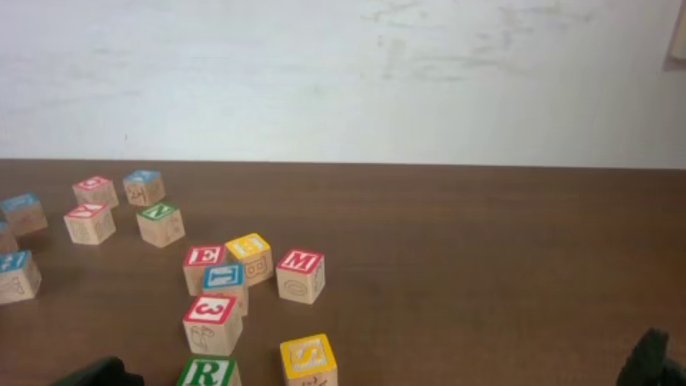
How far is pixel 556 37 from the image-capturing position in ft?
1.756

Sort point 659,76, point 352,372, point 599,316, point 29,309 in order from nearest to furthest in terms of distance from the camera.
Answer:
point 352,372
point 599,316
point 29,309
point 659,76

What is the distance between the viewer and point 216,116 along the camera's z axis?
0.622 meters

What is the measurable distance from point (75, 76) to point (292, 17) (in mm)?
299

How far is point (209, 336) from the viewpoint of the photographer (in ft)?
1.041

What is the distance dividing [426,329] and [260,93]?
1.261 feet

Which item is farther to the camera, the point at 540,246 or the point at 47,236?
the point at 47,236

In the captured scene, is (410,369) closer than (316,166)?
Yes

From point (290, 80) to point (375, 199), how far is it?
0.615ft

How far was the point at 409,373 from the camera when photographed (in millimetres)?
306

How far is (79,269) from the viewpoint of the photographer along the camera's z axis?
0.427 m

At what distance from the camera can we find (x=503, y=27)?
53.8cm

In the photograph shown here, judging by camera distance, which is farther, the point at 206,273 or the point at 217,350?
the point at 206,273

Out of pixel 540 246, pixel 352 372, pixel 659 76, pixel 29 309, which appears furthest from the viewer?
pixel 659 76

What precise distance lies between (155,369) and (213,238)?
0.170 m

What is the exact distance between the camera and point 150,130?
641mm

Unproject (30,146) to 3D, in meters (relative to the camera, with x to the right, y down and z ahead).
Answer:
(-0.442, -0.065, 0.669)

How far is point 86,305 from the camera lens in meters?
0.381

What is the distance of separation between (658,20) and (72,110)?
2.408 ft

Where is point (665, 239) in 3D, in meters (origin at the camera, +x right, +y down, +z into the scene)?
(0.318, 0.046, 0.443)

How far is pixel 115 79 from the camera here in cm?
61.2

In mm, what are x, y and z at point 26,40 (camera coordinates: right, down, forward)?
(-398, -191, 600)

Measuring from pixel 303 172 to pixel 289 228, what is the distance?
142mm
